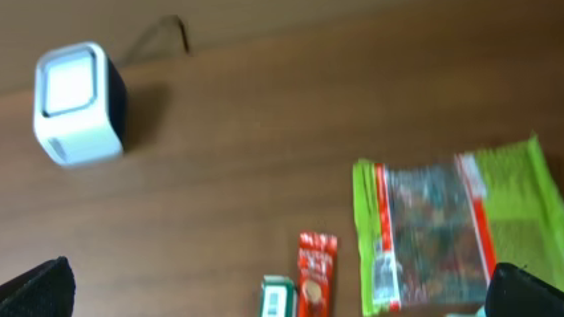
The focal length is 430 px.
depth from camera for the point at [0, 293]
In centimetres, please. Round it. Return JSON. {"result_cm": 8}
For the point at [378, 195] and the point at [400, 69], which is farther from the camera? Return JSON. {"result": "point at [400, 69]"}
need distance the point at [292, 189] to the point at [535, 211]
In centimetres, please. Round it. Return JSON. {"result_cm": 21}
What depth does the camera see the point at [535, 211] at? In centimetres, please. Round it. Return JSON. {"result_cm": 34}
